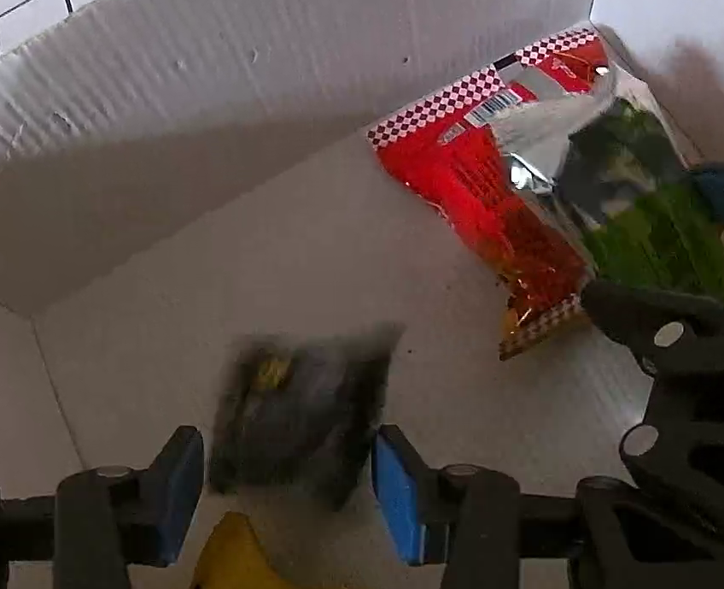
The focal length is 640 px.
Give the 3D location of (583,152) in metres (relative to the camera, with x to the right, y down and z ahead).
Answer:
(0.057, -0.036, 0.153)

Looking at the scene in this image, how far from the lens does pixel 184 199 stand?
224 millimetres

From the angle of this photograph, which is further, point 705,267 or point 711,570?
point 705,267

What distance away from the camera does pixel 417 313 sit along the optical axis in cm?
22.1

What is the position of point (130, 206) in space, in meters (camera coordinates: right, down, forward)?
(-0.080, -0.031, 0.211)

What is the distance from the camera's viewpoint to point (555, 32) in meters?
0.24

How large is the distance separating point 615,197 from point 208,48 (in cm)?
12.1

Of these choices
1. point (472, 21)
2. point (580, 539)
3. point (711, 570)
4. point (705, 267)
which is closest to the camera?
point (711, 570)

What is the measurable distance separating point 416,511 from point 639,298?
0.238 ft

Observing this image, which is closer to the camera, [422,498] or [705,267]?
[422,498]

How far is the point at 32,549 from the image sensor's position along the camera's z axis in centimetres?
8.6

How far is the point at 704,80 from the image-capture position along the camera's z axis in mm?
200

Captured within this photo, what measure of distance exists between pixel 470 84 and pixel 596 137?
0.09m

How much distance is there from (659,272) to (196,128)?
0.483 ft

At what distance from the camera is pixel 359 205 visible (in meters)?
0.23

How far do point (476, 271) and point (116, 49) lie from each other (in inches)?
5.47

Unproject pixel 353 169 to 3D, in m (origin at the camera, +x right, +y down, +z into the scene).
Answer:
(-0.003, -0.047, 0.238)

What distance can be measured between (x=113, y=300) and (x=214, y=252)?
0.144 ft

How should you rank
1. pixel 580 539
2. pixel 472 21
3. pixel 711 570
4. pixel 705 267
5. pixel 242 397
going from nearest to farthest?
pixel 711 570 < pixel 580 539 < pixel 705 267 < pixel 242 397 < pixel 472 21

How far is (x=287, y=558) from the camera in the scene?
0.20 m

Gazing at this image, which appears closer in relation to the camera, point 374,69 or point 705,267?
point 705,267

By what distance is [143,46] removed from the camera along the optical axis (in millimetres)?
162

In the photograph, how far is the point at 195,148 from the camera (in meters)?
0.21
